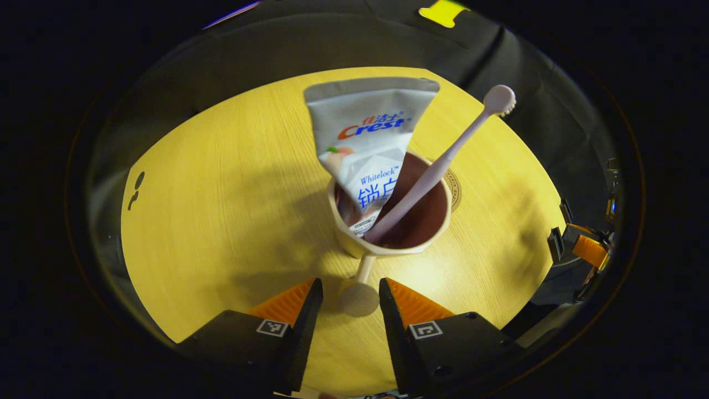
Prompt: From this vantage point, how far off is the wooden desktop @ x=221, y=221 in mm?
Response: About 190 mm.

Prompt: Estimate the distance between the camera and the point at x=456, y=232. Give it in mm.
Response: About 206 mm.

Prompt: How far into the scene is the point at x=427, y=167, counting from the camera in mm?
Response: About 122 mm.

